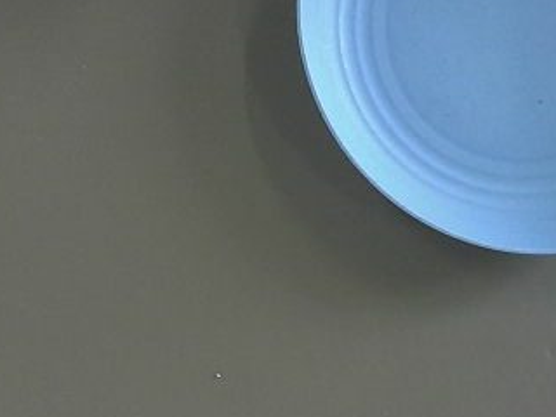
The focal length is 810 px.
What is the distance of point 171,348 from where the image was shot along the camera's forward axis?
38.1cm

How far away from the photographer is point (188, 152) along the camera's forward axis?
38.7cm

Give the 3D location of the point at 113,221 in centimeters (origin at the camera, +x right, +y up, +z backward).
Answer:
(-7.6, -0.6, -38.3)

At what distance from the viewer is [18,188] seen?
1.256 feet

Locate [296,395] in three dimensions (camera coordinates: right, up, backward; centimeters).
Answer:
(0.9, -8.7, -38.1)

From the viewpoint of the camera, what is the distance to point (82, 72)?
15.24 inches

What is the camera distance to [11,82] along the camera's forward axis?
38.6cm

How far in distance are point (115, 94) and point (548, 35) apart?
0.703ft

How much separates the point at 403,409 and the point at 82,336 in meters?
0.153

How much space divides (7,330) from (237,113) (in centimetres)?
14.4

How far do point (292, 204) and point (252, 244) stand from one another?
0.088ft

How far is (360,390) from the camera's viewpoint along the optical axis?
38.2cm

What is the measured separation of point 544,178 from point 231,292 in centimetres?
16.1

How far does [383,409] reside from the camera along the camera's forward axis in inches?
15.05

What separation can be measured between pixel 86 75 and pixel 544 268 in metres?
0.239

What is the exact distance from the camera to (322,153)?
1.278 ft

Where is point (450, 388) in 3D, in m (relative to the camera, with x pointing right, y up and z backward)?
(0.083, -0.086, -0.384)

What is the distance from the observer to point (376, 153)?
375 mm
